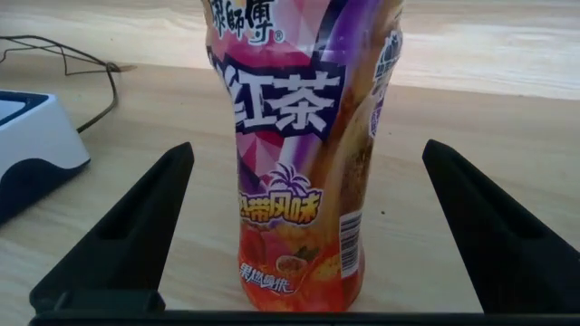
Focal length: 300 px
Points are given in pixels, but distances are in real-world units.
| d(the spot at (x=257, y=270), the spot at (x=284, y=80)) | 89 mm |
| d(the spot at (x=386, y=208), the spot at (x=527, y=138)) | 199 mm |
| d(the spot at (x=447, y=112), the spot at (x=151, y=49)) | 507 mm |
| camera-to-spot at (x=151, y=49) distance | 555 mm |
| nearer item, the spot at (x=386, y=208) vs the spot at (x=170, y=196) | the spot at (x=170, y=196) |
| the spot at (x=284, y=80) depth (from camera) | 72 mm |
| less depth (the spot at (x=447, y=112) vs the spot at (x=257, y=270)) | the spot at (x=257, y=270) |
